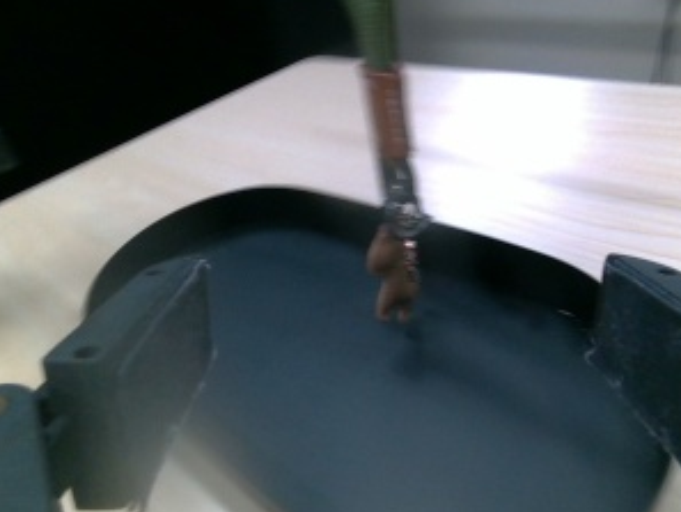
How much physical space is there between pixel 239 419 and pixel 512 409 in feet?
0.385

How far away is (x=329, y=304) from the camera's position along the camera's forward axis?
273 millimetres

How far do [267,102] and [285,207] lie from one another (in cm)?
28.7

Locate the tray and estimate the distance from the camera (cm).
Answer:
[251, 210], 34.2 cm

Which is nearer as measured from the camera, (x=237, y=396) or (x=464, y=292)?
(x=237, y=396)

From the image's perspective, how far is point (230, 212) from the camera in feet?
1.120

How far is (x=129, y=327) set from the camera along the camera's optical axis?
0.237 ft

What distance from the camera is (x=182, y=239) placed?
0.335 m

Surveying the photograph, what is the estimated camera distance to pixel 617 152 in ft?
1.147

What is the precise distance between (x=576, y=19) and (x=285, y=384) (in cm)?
143.4

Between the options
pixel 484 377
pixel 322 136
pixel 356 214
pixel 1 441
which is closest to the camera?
pixel 1 441

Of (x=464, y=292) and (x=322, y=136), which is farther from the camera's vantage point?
(x=322, y=136)

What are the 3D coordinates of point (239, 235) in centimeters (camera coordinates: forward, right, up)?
(34.6, -6.9, 1.4)

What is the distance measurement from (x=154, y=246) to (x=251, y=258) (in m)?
0.062

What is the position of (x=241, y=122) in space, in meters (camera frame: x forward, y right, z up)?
(0.535, -0.105, 0.142)

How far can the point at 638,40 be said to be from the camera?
4.023 ft

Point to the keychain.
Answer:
(393,148)

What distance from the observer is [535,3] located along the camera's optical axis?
4.443ft

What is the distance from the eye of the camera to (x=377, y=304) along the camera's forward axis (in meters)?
0.266
